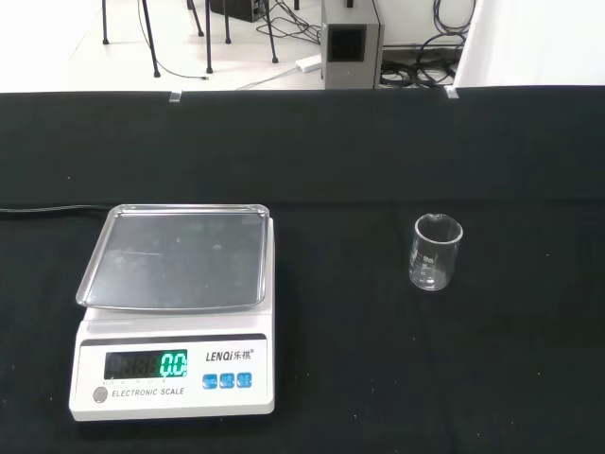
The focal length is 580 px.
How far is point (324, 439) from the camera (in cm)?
54.2
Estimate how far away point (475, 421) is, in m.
0.559
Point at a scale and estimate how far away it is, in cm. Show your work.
Location: (176, 322)
Opposite edges: (85, 313), (273, 313)
Apparent size = 273 - 85 = 188 px
Real size: about 18.6 cm
Depth = focal length * real size / apparent size = 580 * 18.6 / 188 = 57.4 cm
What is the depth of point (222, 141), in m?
0.931
